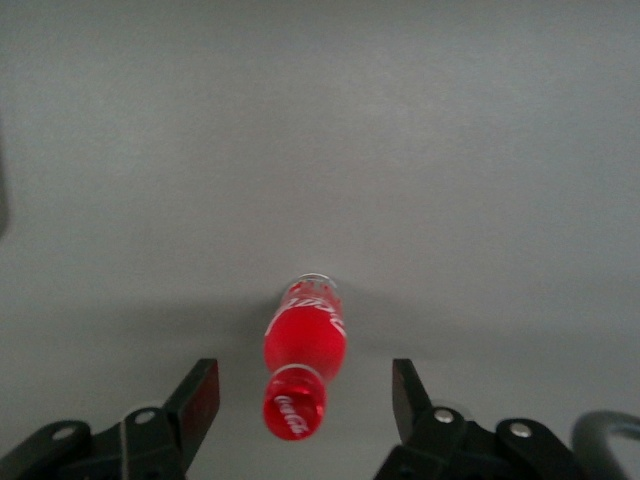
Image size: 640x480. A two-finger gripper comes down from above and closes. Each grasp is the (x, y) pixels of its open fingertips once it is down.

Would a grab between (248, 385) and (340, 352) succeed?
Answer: Yes

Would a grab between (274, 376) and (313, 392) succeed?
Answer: No

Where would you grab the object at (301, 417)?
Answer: [[247, 374], [346, 388]]

